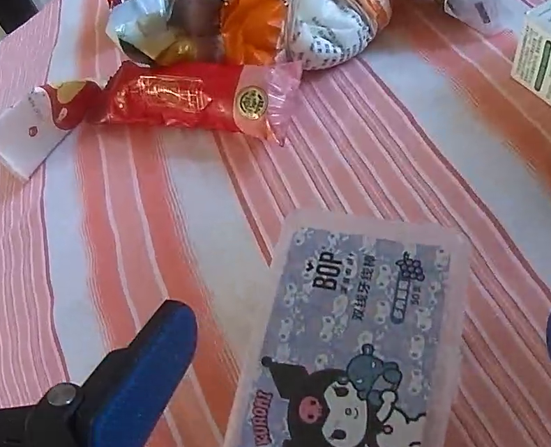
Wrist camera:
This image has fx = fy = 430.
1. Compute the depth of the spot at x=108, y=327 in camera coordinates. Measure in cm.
16.8cm.
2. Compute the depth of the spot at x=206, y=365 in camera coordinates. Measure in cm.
15.0cm.
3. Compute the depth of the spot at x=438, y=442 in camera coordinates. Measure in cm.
9.6cm.
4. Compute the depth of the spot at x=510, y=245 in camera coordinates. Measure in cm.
13.8cm.
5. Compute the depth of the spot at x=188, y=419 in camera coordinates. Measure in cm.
14.3cm.
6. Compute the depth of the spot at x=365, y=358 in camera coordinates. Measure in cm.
11.1cm.
